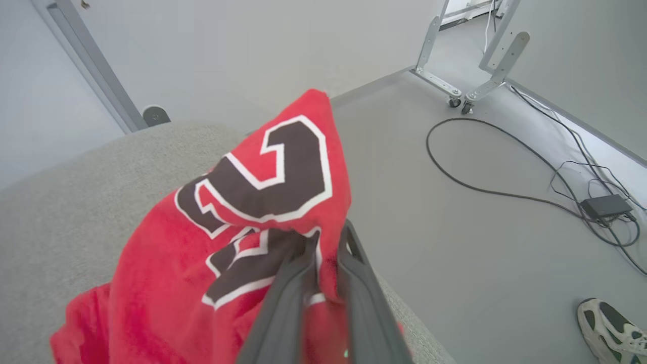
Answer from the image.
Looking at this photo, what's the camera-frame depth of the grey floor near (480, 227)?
60.9 cm.

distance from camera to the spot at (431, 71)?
95.7 cm.

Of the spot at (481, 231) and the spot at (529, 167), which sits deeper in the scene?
The spot at (529, 167).

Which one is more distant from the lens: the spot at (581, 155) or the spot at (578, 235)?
The spot at (581, 155).

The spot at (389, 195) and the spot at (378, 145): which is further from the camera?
The spot at (378, 145).

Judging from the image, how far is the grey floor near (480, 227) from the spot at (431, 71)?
64.9 cm.

